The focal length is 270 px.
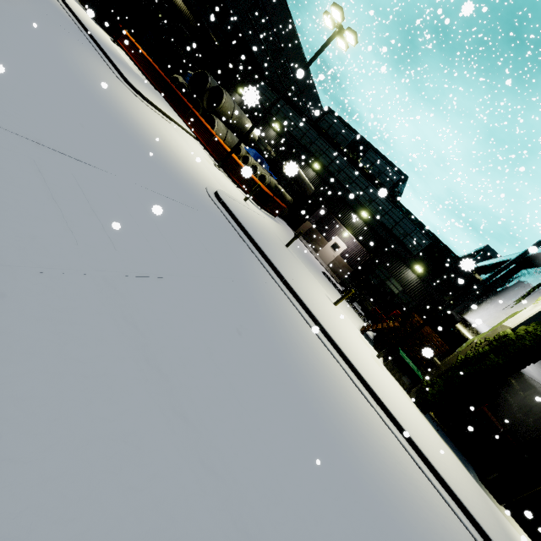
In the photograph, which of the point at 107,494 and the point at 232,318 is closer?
the point at 107,494

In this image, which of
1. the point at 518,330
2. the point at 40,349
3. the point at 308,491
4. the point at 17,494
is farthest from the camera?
the point at 518,330

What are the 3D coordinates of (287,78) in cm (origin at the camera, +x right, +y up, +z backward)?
(238, 2642, -3716)

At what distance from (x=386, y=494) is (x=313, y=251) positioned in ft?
67.0

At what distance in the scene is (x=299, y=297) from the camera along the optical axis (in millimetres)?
9656

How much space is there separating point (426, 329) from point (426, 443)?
228 inches

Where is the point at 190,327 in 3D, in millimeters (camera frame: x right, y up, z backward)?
(-1272, -909, -4309)

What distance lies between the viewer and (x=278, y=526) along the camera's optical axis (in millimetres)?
3041

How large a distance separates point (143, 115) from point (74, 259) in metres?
11.5

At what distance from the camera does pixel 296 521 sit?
129 inches

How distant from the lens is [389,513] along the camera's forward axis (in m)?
4.91

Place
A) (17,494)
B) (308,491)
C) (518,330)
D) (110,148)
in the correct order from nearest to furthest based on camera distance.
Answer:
(17,494)
(308,491)
(110,148)
(518,330)

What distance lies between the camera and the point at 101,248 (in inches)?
159

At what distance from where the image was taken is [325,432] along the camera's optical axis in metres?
5.18

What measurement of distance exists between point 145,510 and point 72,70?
12188mm

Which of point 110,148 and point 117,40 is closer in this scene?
point 110,148

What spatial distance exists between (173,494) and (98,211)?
4.24 meters

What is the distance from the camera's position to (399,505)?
17.7ft

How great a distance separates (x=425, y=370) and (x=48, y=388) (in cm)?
2056

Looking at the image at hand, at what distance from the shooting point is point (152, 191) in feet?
22.9

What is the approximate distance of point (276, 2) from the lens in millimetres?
28531

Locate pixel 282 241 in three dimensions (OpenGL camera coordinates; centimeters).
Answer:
(69, 165, -1533)

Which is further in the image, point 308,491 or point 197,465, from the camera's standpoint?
point 308,491
